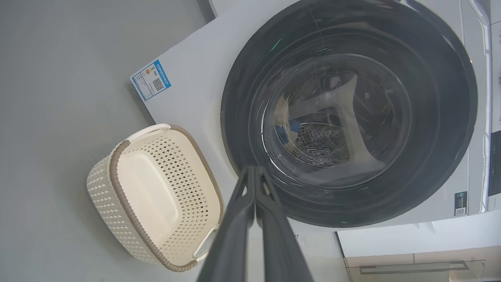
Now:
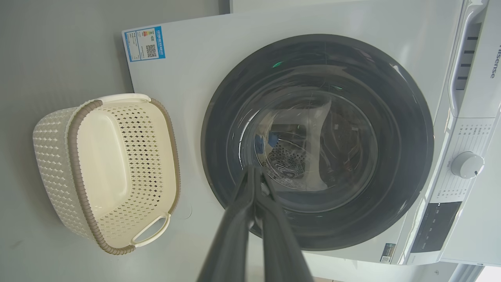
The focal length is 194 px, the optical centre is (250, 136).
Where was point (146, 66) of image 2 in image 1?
[159, 100]
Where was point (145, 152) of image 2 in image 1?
[183, 175]
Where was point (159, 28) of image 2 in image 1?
[157, 61]
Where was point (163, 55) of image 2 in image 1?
[168, 84]
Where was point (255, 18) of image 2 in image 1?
[233, 16]
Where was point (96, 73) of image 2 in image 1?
[120, 120]
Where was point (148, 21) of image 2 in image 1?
[147, 60]
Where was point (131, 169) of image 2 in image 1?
[176, 194]
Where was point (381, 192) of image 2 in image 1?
[429, 141]
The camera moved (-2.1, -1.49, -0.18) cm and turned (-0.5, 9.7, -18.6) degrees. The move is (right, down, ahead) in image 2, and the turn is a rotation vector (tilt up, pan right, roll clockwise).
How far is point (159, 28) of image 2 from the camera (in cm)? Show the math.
Same point in image 1: (157, 61)
Lens distortion: small
Without the rotation = (157, 61) rotated by (0.5, -9.7, 18.6) degrees = (146, 18)
Disparity in x = 146 - 159 = -13 px
Pixels from centre = 146 - 250 = -104 px
Depth = (focal length * move right - pixels from centre * move ahead) / disparity = (194 * (-2.1) - (-104) * (-0.18)) / (-13) = (-407.4 - 18.72) / (-13) = -426.12 / (-13) = 32.8 cm
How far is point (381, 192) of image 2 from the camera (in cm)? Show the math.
Same point in image 1: (429, 141)
Lens distortion: too large to triangulate
Depth: about 35.5 cm
